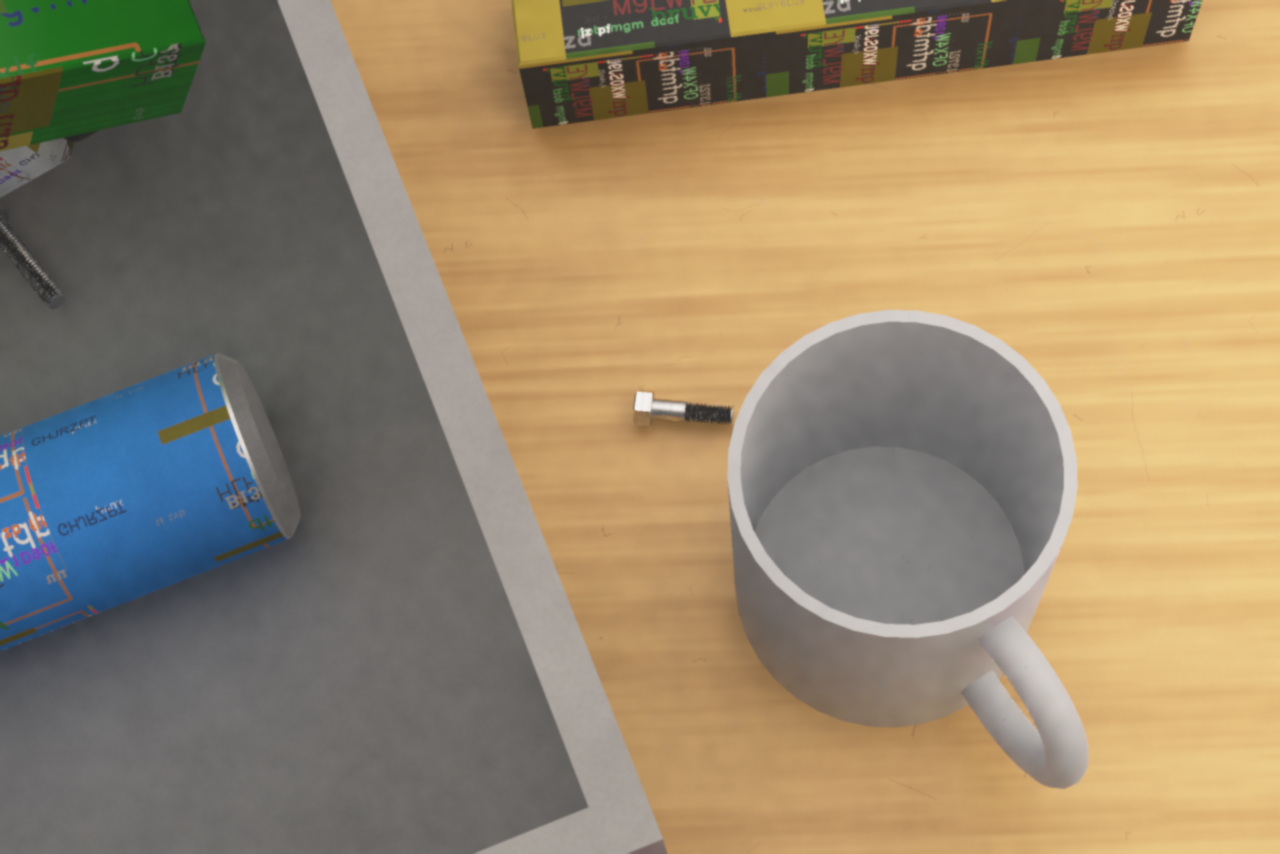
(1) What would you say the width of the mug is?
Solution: 7.8cm
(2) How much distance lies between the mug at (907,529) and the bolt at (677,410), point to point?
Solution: 7.1cm
